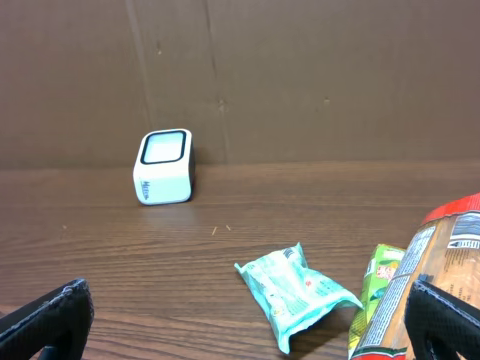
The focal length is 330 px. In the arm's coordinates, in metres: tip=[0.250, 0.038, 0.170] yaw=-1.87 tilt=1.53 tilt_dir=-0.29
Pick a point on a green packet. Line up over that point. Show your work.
Green packet: at (297, 294)
Going straight down, the gripper lands: below the picture
Error right in the picture ≈ 0.030 m
Error up in the picture ≈ 0.144 m
Picture right, in the arm's axes = (cos(yaw), sin(yaw)) = (cos(-1.87), sin(-1.87)) = (-0.295, -0.956)
Picture up, in the arm's axes = (-sin(yaw), cos(yaw)) = (0.956, -0.295)
Move = error right × picture right + error up × picture up = 0.030 × (-0.295, -0.956) + 0.144 × (0.956, -0.295) = (0.129, -0.071) m
Goal = tip + move = (0.250, 0.038) + (0.129, -0.071) = (0.379, -0.033) m
Length of the move = √(0.129² + (-0.071)²) = 0.147 m
Already lined up (within 0.02 m)? 0.147 ≥ 0.02, so no
